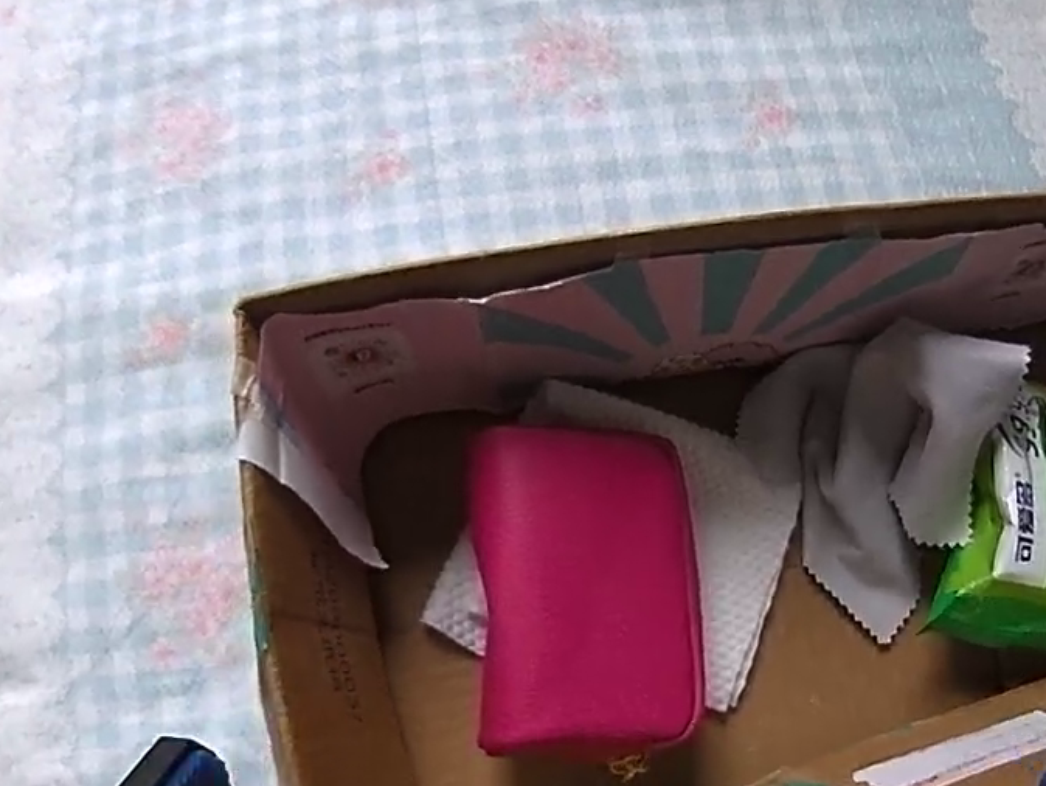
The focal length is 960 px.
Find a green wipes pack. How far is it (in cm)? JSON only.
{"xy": [1020, 583], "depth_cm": 29.1}
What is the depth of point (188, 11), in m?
0.37
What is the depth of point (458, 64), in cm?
37.3
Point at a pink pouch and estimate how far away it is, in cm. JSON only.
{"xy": [579, 519], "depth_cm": 28.0}
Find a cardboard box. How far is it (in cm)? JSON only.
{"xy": [855, 758], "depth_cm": 28.4}
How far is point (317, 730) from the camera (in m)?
0.22
